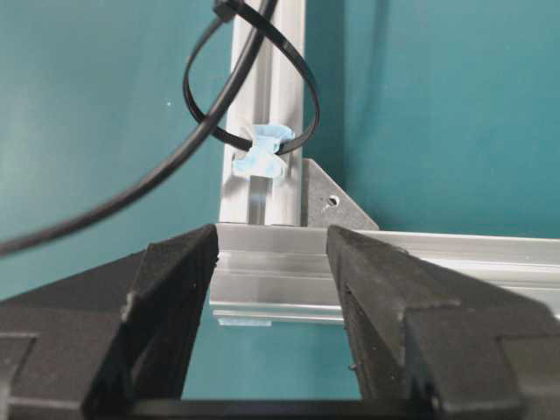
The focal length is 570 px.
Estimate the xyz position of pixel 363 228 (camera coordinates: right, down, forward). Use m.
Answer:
(0.033, 0.004, 0.212)

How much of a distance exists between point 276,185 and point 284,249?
0.96 inches

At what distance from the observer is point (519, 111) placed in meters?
0.256

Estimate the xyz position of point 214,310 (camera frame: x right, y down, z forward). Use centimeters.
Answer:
(-2.2, 3.3, 20.5)

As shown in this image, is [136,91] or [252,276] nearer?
[252,276]

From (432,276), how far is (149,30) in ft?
0.707

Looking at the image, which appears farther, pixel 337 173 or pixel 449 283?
pixel 337 173

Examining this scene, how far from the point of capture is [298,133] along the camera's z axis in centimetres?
21.9

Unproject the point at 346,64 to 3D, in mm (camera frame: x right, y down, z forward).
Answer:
(32, -71, 263)

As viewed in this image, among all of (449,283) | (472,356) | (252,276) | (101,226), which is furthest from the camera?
(101,226)

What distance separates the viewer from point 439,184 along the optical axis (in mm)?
242

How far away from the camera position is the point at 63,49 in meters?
0.261

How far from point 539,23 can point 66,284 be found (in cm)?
26.6

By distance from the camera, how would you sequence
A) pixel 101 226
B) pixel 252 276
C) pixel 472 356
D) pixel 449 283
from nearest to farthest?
pixel 472 356 < pixel 449 283 < pixel 252 276 < pixel 101 226

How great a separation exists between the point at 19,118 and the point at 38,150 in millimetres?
19

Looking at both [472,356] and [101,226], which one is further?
[101,226]

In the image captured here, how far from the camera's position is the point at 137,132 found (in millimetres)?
247

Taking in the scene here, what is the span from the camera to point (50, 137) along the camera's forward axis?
0.245 m

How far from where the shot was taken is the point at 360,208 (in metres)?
0.237

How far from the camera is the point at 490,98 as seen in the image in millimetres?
258

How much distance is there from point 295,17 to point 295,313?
0.413ft

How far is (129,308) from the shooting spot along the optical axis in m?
0.079

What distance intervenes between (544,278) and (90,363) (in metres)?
0.181
